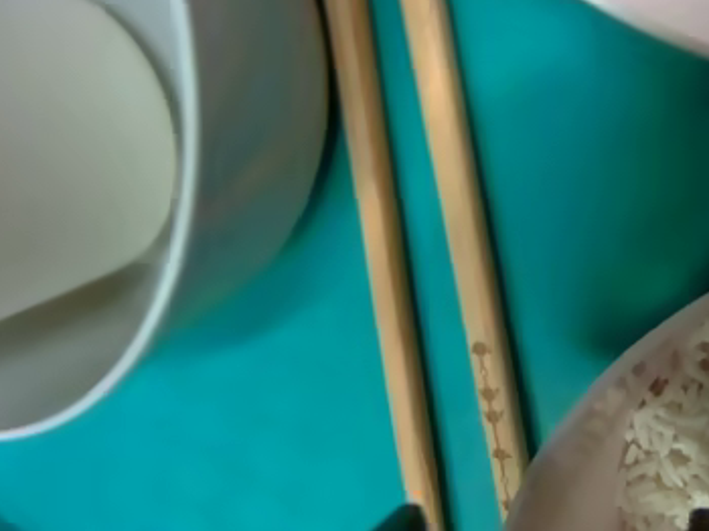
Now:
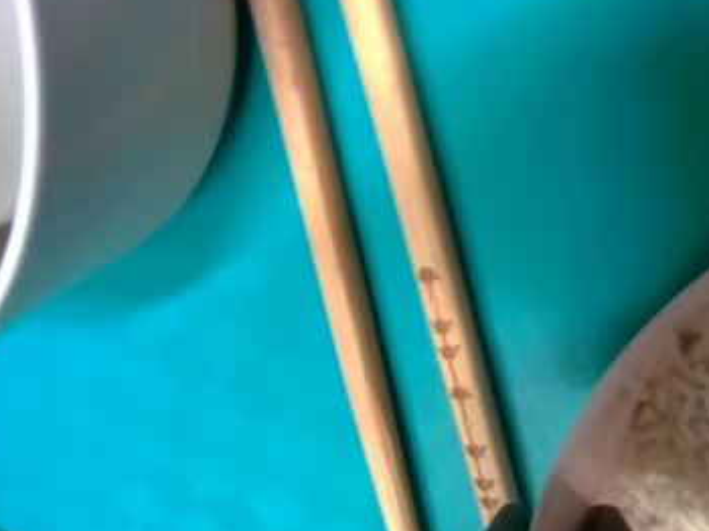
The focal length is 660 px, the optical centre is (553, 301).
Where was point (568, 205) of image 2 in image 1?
[605, 284]
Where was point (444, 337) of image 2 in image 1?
[489, 392]
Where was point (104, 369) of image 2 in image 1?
[175, 400]
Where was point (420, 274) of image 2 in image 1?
[471, 336]
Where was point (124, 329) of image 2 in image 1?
[197, 365]
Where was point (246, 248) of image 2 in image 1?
[315, 302]
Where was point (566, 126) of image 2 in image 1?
[607, 218]
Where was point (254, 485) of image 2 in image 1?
[303, 512]
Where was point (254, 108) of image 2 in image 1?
[334, 183]
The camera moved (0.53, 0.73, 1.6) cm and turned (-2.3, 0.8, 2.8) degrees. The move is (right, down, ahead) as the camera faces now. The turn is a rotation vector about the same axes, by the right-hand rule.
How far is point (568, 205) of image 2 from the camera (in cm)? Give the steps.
In image 1: (605, 284)
Lens distortion: small
Corrected for the turn = (605, 284) rotated by (2.3, -0.8, -2.8) degrees = (594, 255)
Disparity in y = 255 − 205 = 50 px
Pixels from centre = 255 − 301 = -46 px
Depth = (focal length × move down − pixels from centre × move ahead) ÷ disparity = (660 × 0.73 − (-46) × 1.6) ÷ 50 = (481.8 − (-73.6)) ÷ 50 = 555.4 ÷ 50 = 11.1 cm
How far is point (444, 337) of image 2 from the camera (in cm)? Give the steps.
In image 1: (489, 392)
Lens distortion: small
Corrected for the turn = (489, 392) rotated by (2.3, -0.8, -2.8) degrees = (484, 368)
Disparity in x = 484 − 444 = 40 px
Pixels from centre = 484 − 553 = -69 px
Depth = (focal length × move right − pixels from centre × move ahead) ÷ disparity = (660 × 0.53 − (-69) × 1.6) ÷ 40 = (349.8 − (-110.4)) ÷ 40 = 460.2 ÷ 40 = 11.5 cm
